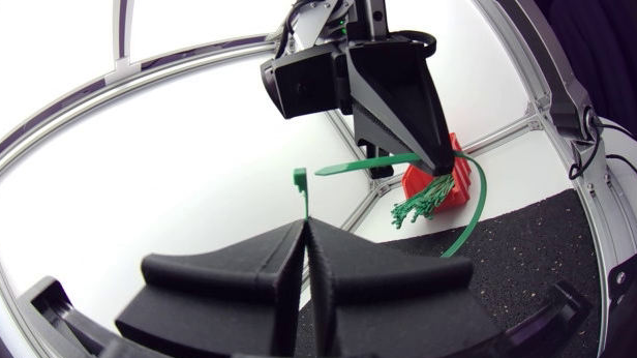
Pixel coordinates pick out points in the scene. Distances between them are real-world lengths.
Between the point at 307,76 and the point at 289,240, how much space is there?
12.6cm

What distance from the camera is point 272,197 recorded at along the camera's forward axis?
70.3 centimetres

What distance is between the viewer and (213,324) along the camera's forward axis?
3.0 centimetres

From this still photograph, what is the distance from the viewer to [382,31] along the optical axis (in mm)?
120

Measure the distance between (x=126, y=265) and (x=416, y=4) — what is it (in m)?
1.09

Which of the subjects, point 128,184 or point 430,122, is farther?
point 128,184

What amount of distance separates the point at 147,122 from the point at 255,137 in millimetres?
350

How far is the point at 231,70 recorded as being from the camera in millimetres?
737

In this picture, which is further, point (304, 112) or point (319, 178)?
point (319, 178)

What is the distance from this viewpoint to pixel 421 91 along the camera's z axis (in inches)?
4.44

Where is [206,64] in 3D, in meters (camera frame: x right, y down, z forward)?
(-0.378, -0.382, 0.658)

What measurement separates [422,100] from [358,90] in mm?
37

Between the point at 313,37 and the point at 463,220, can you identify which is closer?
the point at 313,37

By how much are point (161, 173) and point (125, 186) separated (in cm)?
11.0

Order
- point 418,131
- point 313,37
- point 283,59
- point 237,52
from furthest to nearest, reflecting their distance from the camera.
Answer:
point 237,52
point 313,37
point 283,59
point 418,131

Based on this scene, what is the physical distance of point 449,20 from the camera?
0.51 meters

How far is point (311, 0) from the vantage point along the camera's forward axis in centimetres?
17.6

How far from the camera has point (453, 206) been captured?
20.03 inches

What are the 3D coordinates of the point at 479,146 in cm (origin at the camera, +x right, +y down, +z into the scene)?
(52.4, -9.4, 62.7)

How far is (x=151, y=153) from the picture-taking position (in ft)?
1.67

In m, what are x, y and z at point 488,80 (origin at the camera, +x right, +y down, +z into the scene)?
(0.529, -0.286, 0.532)

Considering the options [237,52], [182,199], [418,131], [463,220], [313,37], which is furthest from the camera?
[237,52]

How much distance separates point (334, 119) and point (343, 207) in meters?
0.36
